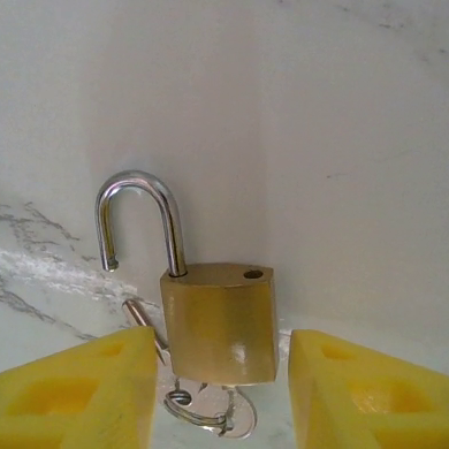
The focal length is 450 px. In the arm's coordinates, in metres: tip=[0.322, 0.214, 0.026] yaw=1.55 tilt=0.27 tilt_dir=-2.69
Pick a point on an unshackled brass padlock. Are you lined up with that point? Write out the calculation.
Unshackled brass padlock: pixel (219, 317)
Spot straight below the gripper: (224, 342)
Error right in the picture ~ -0.001 m
Error up in the picture ~ 0.006 m
Picture right, in the arm's axes = (cos(yaw), sin(yaw)) = (cos(1.55), sin(1.55)) = (0.021, 1.000)
Picture up, in the arm's axes = (-sin(yaw), cos(yaw)) = (-1.000, 0.021)
Move = error right * picture right + error up * picture up = -0.001 * (0.021, 1.000) + 0.006 * (-1.000, 0.021) = (-0.006, -0.001) m
Target = tip + move = (0.322, 0.214) + (-0.006, -0.001) = (0.316, 0.213) m
Length of the move = sqrt((-0.006)**2 + (-0.001)**2) = 0.006 m
Lined up (within 0.02 m)? 0.006 < 0.02, so yes
